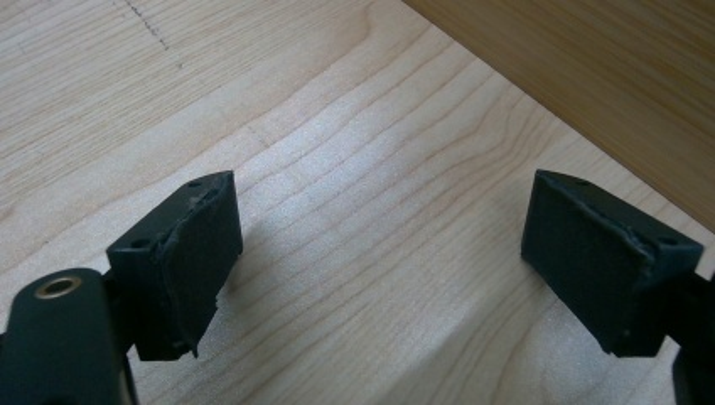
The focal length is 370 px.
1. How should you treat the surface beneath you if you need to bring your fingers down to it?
Lower the fingers slowly and touch it lightly so that they don't scratch or press into it.
2. Is the table at (354, 169) at less than 22 cm from the camera? Return a boolean.
true
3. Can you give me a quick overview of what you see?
I'm looking down at a pale wood-grain surface, with a darker brown wooden area in the upper right corner. My two dark gripper fingers are open on the left and right. There is no separate object between them.
4. 4.6 cm: is point (311, 176) farther than that from the camera? Return a boolean.
true
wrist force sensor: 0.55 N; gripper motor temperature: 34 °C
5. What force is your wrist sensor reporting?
0.55 N
6. How far back from the lens is point (599, 213)?
7.0 cm
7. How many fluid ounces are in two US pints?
32 US fluid ounces
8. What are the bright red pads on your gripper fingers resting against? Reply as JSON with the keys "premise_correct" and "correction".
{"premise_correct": false, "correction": "The pads on the gripper fingers are black, not bright red, and nothing is held between them."}
9. How much distance separates the camera from point (139, 152)?
11.1 cm
